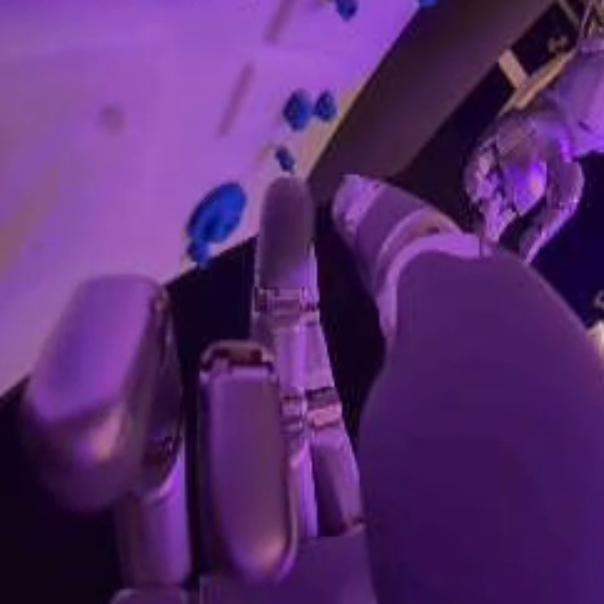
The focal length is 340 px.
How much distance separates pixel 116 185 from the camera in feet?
0.646

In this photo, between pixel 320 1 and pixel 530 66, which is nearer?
pixel 320 1

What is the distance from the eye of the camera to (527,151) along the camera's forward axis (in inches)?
12.02

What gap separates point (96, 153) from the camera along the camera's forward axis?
16.6 centimetres

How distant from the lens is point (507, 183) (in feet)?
1.070

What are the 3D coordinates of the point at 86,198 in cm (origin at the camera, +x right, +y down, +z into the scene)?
(-13.1, -5.1, 18.2)

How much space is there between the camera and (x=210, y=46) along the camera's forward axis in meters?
0.170

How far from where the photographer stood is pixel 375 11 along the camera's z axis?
226 millimetres

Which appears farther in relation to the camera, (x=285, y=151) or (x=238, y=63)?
(x=285, y=151)

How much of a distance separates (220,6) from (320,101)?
13.5 centimetres

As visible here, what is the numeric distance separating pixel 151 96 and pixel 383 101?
310 millimetres

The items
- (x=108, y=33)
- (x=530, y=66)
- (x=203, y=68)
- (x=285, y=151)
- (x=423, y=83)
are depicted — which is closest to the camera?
(x=108, y=33)

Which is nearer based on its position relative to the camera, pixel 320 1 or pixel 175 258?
pixel 320 1

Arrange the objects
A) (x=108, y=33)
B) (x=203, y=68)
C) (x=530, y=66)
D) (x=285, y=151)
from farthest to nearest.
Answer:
(x=530, y=66)
(x=285, y=151)
(x=203, y=68)
(x=108, y=33)

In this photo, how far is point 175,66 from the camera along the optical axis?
0.165m

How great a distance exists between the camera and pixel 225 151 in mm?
259

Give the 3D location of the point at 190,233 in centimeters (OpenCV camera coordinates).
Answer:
(-10.2, -5.0, 30.3)

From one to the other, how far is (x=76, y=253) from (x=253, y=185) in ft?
0.583

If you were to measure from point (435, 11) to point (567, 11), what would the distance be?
58.30 inches

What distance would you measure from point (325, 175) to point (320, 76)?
0.209 m

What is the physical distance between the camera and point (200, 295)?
1.197ft

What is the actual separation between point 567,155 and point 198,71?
0.363 metres

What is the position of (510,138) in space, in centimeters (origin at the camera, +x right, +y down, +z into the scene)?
(22.8, -15.5, 31.7)
